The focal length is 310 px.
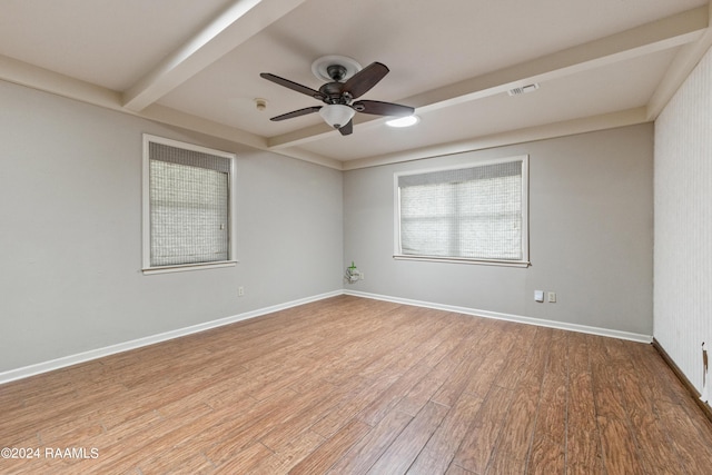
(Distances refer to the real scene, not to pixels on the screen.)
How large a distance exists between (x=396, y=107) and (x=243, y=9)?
1.21m

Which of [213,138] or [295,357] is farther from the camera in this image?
[213,138]

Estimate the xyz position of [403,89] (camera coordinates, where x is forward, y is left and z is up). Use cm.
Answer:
(273, -42, 132)

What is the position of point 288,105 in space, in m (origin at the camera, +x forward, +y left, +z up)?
(3.10, 0.68, 1.34)

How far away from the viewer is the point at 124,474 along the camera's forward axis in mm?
1450

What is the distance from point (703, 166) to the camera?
2043mm

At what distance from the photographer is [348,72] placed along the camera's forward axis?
93.8 inches

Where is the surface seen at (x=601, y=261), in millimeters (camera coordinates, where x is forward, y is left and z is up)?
(3428, -2748, -274)

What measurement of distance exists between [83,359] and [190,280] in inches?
44.4

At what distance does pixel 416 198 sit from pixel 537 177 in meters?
1.68

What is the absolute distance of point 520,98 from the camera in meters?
2.93

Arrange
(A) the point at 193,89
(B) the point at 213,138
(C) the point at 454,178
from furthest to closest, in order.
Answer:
(C) the point at 454,178 > (B) the point at 213,138 > (A) the point at 193,89

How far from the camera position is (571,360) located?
8.96 feet

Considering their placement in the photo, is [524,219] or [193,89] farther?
[524,219]

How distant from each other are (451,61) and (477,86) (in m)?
0.36

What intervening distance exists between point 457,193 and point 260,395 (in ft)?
11.8

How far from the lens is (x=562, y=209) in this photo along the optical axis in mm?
3631

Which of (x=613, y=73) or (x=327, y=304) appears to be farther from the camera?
(x=327, y=304)

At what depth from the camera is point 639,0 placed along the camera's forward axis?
1.68 metres

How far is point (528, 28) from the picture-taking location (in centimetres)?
192

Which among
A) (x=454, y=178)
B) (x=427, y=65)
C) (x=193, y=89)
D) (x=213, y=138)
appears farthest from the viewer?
(x=454, y=178)

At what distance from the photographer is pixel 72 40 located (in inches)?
82.1

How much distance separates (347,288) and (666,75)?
4.72 meters
